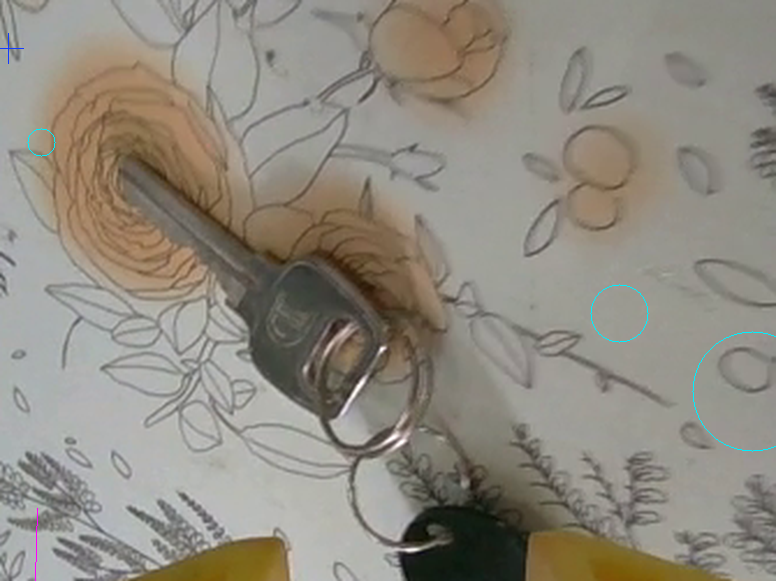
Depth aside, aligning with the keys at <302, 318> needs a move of 1.5 centimetres left and 0.3 centimetres up.
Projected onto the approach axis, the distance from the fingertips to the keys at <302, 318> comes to 4.8 centimetres.
